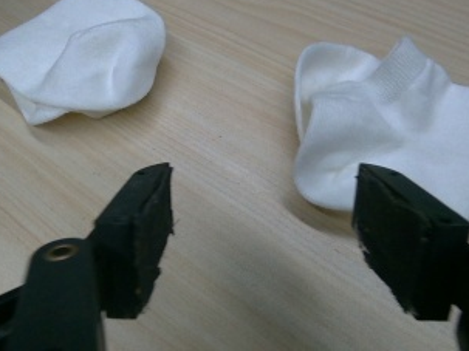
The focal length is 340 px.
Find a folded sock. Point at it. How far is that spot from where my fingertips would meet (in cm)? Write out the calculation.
Where the fingertips would meet: pixel (259, 184), depth ~ 11.2 cm
Folded sock: pixel (79, 53), depth ~ 15.6 cm
Forward = object depth - fingertip depth = 15.6 - 11.2 = 4.4 cm
Right of the fingertips ~ -8.0 cm
Down from the fingertips ~ -5.9 cm
Straight-line distance = sqrt(forward**2 + right**2 + down**2) = sqrt(4.4**2 + (-8.0)**2 + (-5.9)**2) = 10.9 cm
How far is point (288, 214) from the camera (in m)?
0.143
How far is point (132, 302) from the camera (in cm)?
6.8
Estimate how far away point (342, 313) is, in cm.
12.4
